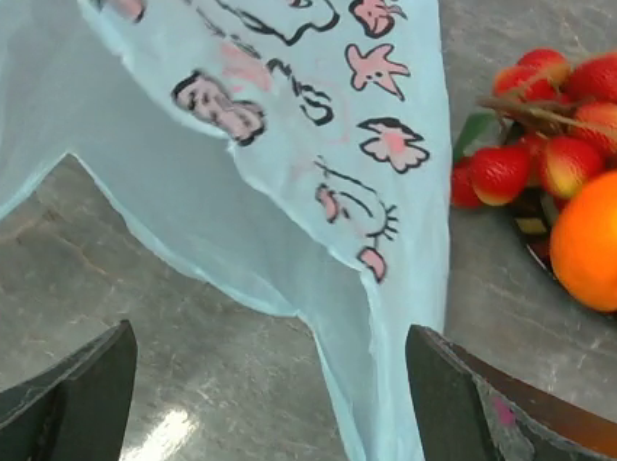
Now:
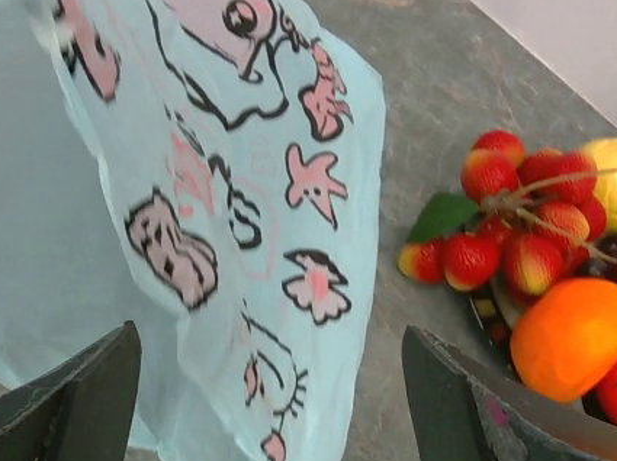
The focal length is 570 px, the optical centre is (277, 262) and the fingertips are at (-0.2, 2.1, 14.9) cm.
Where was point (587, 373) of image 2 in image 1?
out of view
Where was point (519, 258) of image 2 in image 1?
[545, 162]
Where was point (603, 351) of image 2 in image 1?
out of view
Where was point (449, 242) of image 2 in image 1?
[474, 158]
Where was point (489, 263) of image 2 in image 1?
[519, 172]
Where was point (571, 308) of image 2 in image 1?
[599, 202]
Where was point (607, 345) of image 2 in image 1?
out of view
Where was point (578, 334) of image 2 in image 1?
[605, 224]
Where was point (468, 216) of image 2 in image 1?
[498, 132]
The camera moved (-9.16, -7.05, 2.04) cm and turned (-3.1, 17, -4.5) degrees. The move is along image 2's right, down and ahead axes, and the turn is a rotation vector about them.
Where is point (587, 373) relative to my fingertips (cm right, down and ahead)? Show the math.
Same point in image 1: out of view, so can't triangulate
Depth by eye ≈ 33.1 cm
Right of the camera ≈ 18.2 cm
Down from the camera ≈ 6.5 cm
Offset = (right, down, depth) - fingertips = (18.2, 6.5, 33.1) - (-0.2, 2.1, 14.9) = (18.4, 4.4, 18.2) cm
Would closing now pinch that exact spot? no
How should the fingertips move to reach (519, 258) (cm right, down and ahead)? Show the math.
Same point in image 1: (545, 162)
Lens distortion: small
Corrected for the turn = (545, 162) rotated by (3.1, -17, 4.5) degrees = (368, 153)
Shift in x = 368 - 519 = -151 px
Pixels from centre = 368 - 277 = 91 px
Depth = (focal length · move right - pixels from centre · move ahead) / shift = (570 · (-9.16) - 91 · 2.04) / (-151) = (-5221.2 - 185.64) / (-151) = -5406.84 / (-151) = 35.8 cm
Right of the camera = (x - centre x) · depth / focal length = (519 - 277) · 35.8 / 570 = 15.2 cm
Down from the camera = (y - centre y) · depth / focal length = (258 - 262) · 35.8 / 570 = -0.3 cm
Offset = (right, down, depth) - fingertips = (15.2, -0.3, 35.8) - (-0.2, 2.1, 14.9) = (15.4, -2.4, 20.9) cm
Would closing now pinch that exact spot? no
